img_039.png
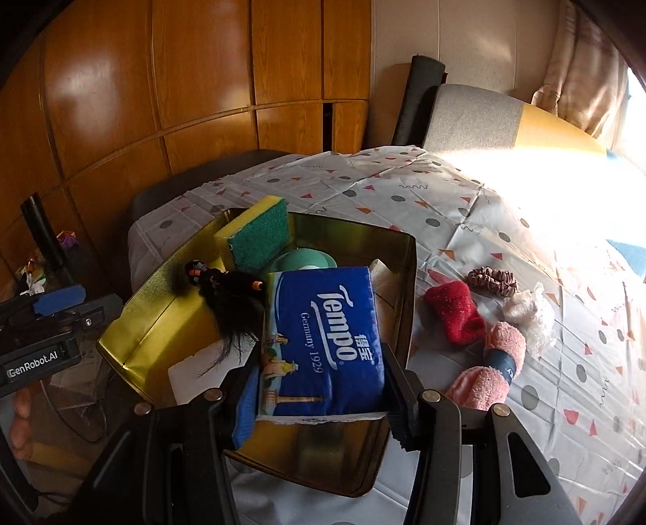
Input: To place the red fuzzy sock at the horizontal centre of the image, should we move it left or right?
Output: Left
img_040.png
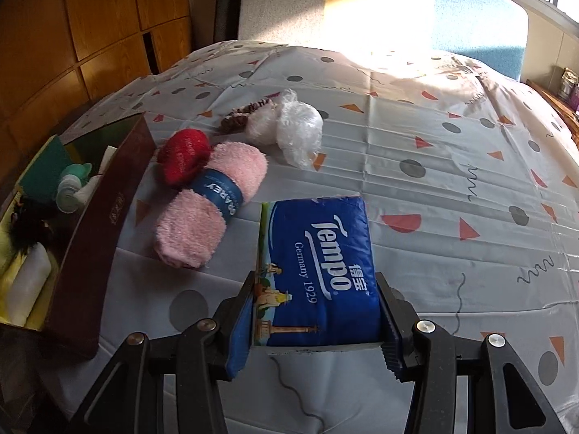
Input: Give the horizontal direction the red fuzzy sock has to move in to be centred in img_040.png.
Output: Right
